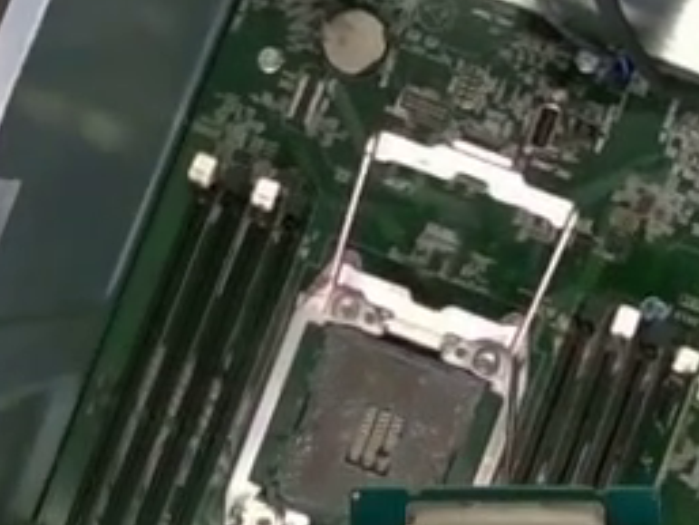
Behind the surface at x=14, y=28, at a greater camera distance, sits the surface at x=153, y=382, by 146 mm.
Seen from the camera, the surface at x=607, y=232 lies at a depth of 335 mm.
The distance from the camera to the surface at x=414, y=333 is 330 mm.
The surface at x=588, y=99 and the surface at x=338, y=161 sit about 82 mm from each other.
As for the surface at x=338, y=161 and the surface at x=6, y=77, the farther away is the surface at x=338, y=161.
